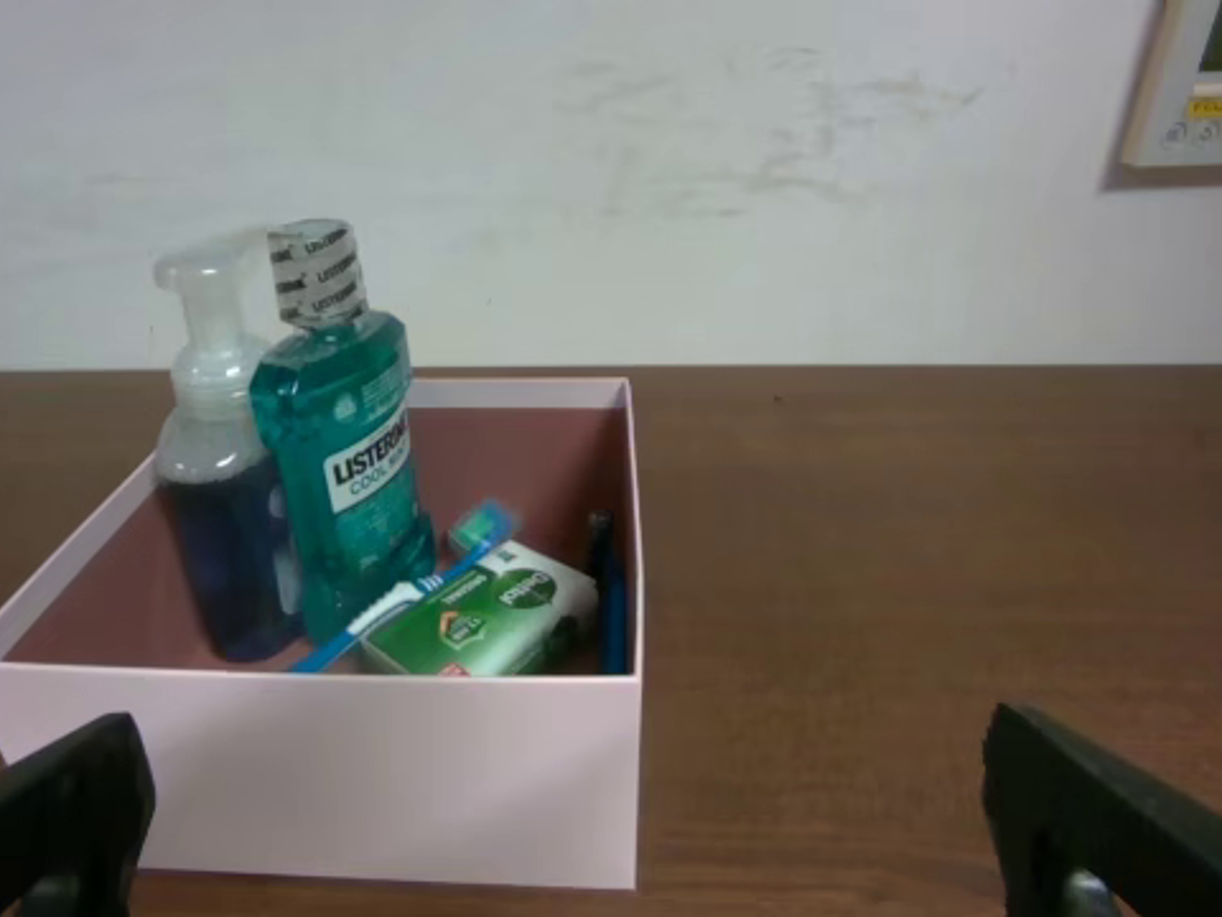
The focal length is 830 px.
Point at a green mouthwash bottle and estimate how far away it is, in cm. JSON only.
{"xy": [334, 373], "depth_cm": 30.2}
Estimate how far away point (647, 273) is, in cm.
59.2
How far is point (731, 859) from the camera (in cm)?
26.9
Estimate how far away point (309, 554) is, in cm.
33.3
